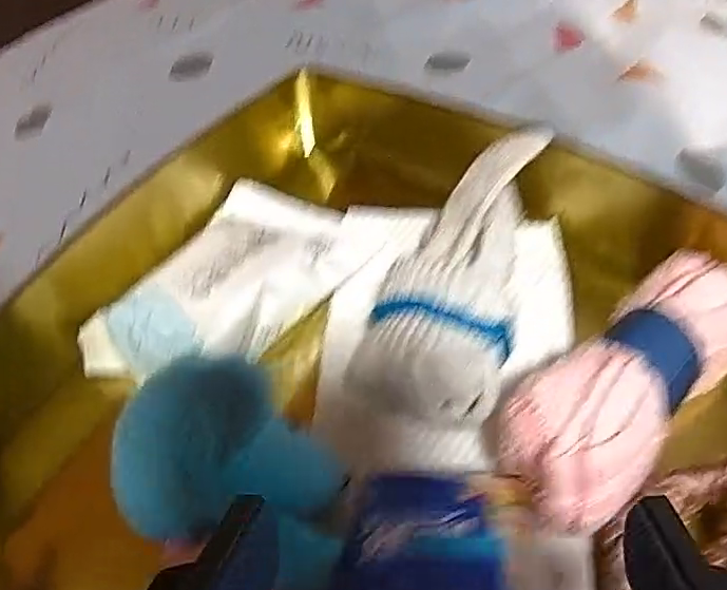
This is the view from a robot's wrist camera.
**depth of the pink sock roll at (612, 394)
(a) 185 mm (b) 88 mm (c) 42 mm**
(a) 185 mm

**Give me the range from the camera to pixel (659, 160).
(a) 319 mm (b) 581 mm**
(a) 319 mm

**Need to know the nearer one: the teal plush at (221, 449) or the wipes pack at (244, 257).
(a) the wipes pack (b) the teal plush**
(b) the teal plush

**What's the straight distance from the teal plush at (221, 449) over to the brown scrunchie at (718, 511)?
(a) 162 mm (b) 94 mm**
(a) 162 mm

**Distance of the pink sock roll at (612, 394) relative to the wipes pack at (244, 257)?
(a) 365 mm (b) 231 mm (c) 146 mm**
(c) 146 mm

